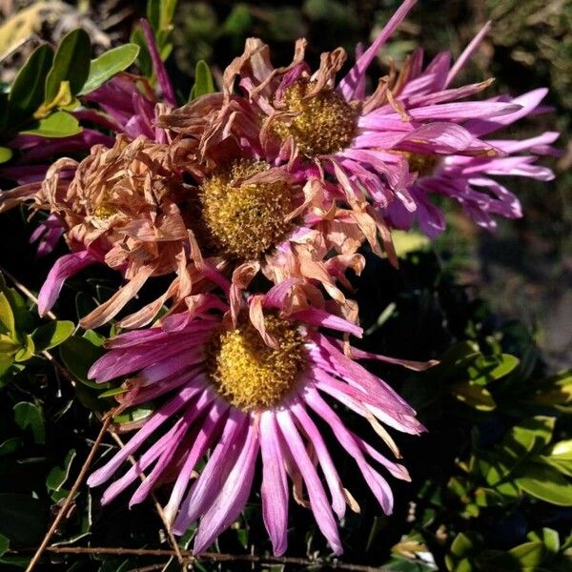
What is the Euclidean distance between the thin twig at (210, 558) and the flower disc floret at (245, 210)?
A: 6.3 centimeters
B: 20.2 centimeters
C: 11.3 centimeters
A
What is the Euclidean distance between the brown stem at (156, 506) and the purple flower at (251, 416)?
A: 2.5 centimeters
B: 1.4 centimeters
A
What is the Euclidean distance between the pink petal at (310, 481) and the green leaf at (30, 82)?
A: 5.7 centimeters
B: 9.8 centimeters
B
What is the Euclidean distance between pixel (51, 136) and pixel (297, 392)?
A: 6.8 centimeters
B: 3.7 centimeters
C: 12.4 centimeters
A
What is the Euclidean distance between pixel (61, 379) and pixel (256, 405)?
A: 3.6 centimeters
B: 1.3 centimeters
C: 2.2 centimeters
A
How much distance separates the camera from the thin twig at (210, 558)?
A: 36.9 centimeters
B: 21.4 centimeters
B
